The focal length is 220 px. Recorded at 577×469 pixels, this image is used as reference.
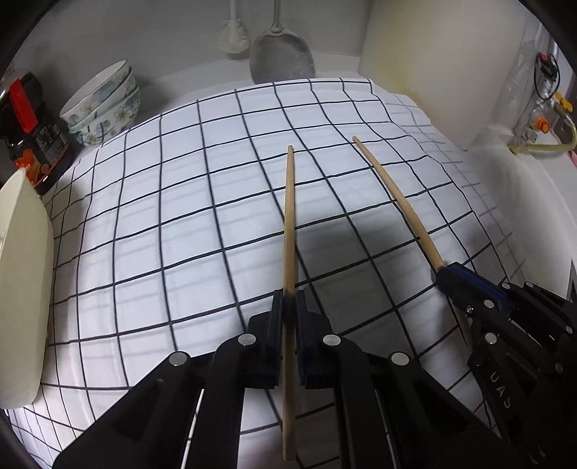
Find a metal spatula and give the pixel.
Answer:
(282, 54)

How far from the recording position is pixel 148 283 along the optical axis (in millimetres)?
131

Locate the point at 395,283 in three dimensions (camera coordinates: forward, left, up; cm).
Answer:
(13.9, -7.4, -2.9)

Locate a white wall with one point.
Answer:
[433, 54]

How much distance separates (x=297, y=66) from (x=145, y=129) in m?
0.212

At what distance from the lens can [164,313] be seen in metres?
0.122

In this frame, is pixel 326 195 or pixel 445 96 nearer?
pixel 326 195

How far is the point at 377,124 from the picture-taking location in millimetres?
232

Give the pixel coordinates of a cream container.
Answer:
[21, 270]

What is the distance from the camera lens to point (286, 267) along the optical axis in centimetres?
13.7

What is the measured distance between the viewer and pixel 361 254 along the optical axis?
0.149m

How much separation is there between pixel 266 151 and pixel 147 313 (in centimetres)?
16.9

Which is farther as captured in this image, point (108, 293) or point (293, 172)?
point (293, 172)

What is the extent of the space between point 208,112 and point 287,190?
0.467 feet

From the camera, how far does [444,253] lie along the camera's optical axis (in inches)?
5.91

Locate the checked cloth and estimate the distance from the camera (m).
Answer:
[162,216], 0.157 m

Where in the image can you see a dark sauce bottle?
[32,134]

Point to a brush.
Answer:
(234, 36)

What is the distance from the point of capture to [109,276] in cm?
12.9

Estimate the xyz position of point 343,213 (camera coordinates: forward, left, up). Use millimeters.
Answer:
(164, -42, 21)

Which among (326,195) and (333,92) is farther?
(333,92)

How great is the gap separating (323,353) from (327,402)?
2.28 inches

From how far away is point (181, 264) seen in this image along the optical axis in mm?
139
